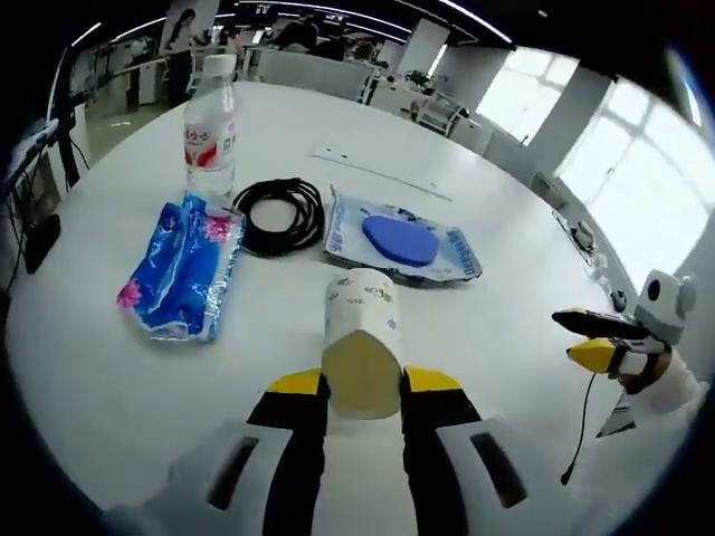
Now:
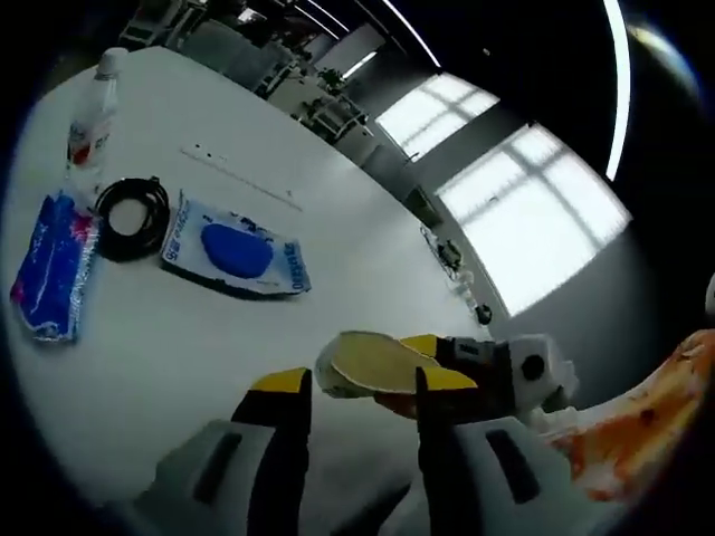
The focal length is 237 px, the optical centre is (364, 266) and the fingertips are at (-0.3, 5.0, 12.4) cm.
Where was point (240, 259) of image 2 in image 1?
[408, 248]
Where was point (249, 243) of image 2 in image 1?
[413, 233]
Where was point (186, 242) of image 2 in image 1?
[348, 235]
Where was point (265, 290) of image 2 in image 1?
[439, 278]
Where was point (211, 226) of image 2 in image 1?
[370, 218]
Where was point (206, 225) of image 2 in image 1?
[364, 217]
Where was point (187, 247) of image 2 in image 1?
[350, 239]
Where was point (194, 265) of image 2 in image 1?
[362, 256]
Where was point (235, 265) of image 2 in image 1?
[404, 254]
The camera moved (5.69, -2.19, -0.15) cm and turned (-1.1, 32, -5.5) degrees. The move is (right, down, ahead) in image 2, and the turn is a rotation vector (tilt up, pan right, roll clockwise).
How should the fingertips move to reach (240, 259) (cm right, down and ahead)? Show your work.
Same point in image 1: (408, 248)
Lens distortion: too large to triangulate
Estimated depth ≈ 27.7 cm
Right of the camera ≈ -16.1 cm
Down from the camera ≈ -0.8 cm
Offset = (right, down, depth) - fingertips = (-16.1, -0.8, 27.7) - (-0.3, 5.0, 12.4) = (-15.8, -5.8, 15.3) cm
Between the fingers? no
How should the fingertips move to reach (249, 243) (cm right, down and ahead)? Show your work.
Same point in image 1: (413, 233)
Lens distortion: too large to triangulate
Estimated depth ≈ 30.5 cm
Right of the camera ≈ -16.2 cm
Down from the camera ≈ -3.1 cm
Offset = (right, down, depth) - fingertips = (-16.2, -3.1, 30.5) - (-0.3, 5.0, 12.4) = (-15.9, -8.1, 18.1) cm
Between the fingers? no
